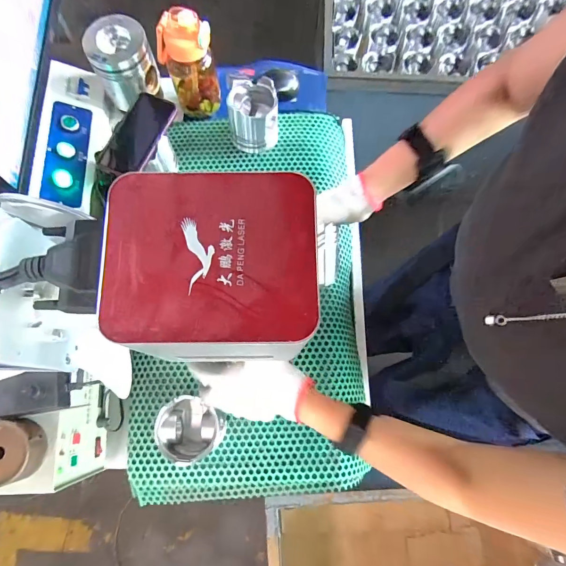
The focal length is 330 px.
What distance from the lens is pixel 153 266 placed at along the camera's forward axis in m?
0.183

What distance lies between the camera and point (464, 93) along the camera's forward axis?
41.2 cm

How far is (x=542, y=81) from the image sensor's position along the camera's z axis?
37.8 centimetres

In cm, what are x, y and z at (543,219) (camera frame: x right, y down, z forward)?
(18.4, -4.1, 25.6)

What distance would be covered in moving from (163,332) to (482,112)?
0.429m

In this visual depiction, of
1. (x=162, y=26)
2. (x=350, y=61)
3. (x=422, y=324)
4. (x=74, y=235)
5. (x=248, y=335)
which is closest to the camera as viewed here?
(x=248, y=335)

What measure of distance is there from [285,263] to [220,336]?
0.177 feet

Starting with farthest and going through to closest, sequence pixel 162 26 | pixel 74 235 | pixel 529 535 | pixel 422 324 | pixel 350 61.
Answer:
pixel 350 61
pixel 162 26
pixel 422 324
pixel 529 535
pixel 74 235

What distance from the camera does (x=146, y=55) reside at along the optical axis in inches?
26.64

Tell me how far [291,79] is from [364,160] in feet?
1.309

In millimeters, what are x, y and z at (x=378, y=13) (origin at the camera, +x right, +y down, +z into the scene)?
(281, -804, 1155)

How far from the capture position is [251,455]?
0.504 meters

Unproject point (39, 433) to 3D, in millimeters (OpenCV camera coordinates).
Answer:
(-296, 184, 367)

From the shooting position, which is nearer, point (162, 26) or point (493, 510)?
point (493, 510)

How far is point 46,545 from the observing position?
3.363 feet

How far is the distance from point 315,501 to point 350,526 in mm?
533

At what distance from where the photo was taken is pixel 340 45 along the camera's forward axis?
1120 mm

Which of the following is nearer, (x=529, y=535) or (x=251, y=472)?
(x=529, y=535)

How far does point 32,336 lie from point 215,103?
0.654 metres

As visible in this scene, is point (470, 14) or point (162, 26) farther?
point (470, 14)

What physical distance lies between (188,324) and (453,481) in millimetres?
294

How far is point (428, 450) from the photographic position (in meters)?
0.317

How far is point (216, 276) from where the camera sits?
7.18 inches
